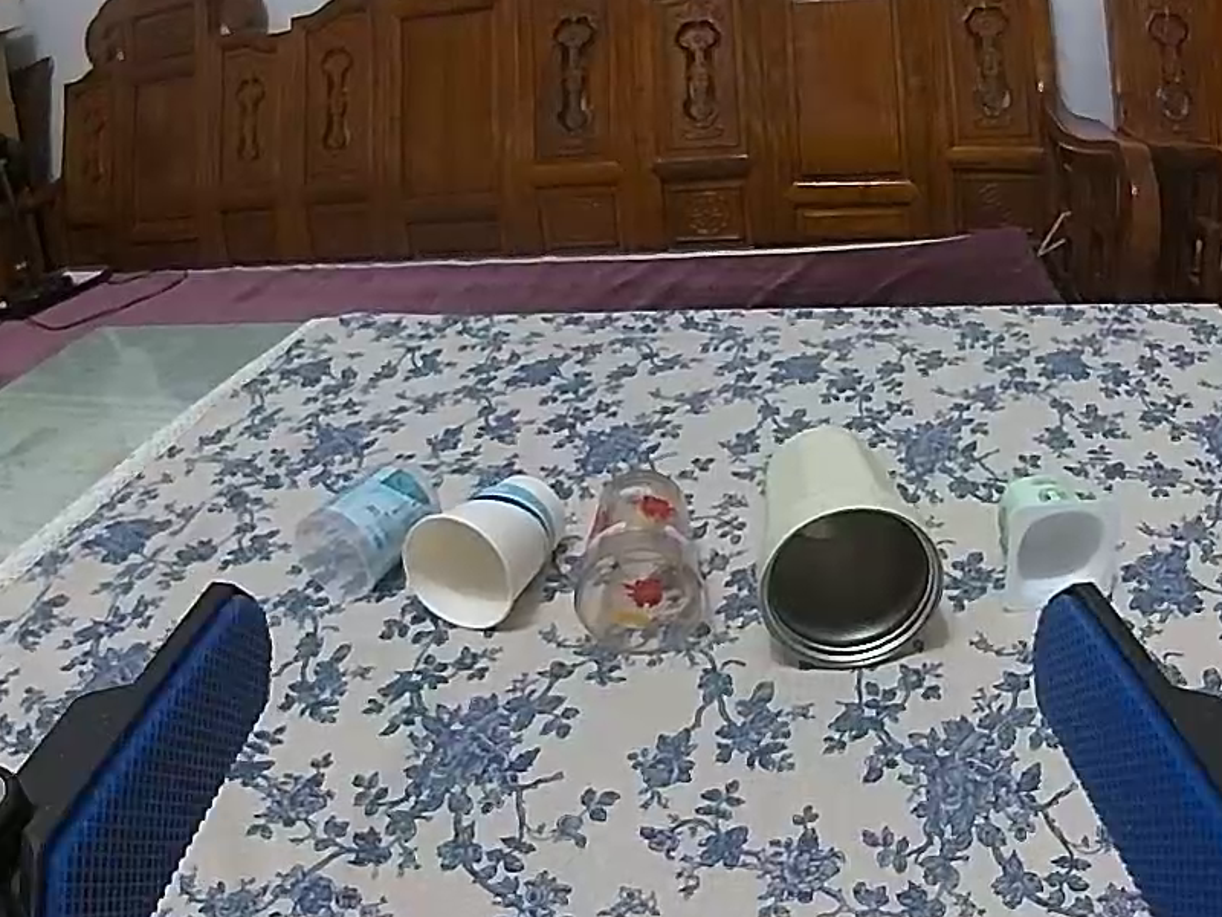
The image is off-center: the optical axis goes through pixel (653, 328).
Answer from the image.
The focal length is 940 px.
**Assuming the axes x forward, y right, z up, what is the location of the white paper cup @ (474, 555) in centimetres relative to the camera?**
[49.7, -9.6, -12.1]

